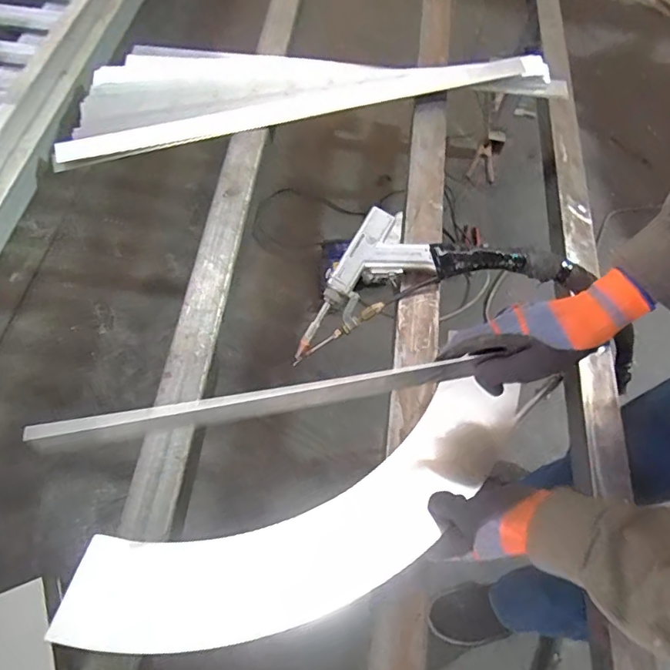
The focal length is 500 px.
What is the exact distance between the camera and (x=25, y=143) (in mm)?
894

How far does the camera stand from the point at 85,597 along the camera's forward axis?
0.491m

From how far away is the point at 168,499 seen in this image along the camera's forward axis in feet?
1.883

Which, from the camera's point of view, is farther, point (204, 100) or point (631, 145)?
point (631, 145)

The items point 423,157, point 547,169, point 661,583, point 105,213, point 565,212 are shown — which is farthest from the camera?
point 105,213

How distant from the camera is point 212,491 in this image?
3.716 ft

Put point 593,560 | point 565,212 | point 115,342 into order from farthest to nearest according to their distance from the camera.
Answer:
point 115,342 → point 565,212 → point 593,560

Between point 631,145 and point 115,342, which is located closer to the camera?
point 115,342

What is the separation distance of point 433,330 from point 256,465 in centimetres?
65.5

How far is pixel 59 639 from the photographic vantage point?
1.538 ft

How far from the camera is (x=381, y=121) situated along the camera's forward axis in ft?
5.702

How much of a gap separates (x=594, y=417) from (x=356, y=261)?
0.440m

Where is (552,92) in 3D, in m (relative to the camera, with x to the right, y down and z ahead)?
(0.416, -0.464, 0.959)

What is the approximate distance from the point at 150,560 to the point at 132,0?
1.295 metres

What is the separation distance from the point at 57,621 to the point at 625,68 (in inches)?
100.87

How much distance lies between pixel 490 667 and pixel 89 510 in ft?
3.082

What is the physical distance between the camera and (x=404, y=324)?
0.704m

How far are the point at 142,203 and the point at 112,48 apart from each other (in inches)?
22.06

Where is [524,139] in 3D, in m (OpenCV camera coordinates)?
(0.635, -0.658, 1.685)

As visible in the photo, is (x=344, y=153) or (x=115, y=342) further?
(x=344, y=153)

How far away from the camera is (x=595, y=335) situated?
46.3 centimetres

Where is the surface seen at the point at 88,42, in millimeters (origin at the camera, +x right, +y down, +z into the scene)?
(-519, -616, 1058)

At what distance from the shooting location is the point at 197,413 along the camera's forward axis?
18.80 inches
